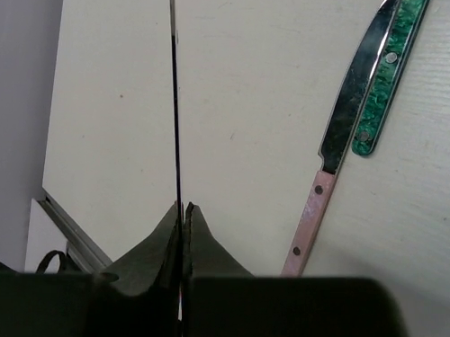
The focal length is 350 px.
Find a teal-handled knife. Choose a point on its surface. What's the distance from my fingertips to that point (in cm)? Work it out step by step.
Where the fingertips would meet: pixel (185, 214), depth: about 14.9 cm
Teal-handled knife: pixel (383, 77), depth: about 20.0 cm
Ahead = object depth - fingertip depth = 20.0 - 14.9 = 5.1 cm
Right of the fingertips: about 11.1 cm
Down from the fingertips: about -7.2 cm
Total distance = sqrt(ahead^2 + right^2 + down^2) = sqrt(5.1^2 + 11.1^2 + (-7.2)^2) = 14.2 cm
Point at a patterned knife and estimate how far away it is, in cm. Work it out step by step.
Position in the image: (357, 80)
Opposite edges: (329, 119), (354, 128)
Span in pixels = sqrt((354 - 329)^2 + (128 - 119)^2) = 27 px
True span: about 1.7 cm
Distance = focal length * true span / span in pixels = 350 * 1.7 / 27 = 22.0 cm
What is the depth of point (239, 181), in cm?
29.0
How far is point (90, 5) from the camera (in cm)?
51.0
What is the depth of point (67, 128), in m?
0.568
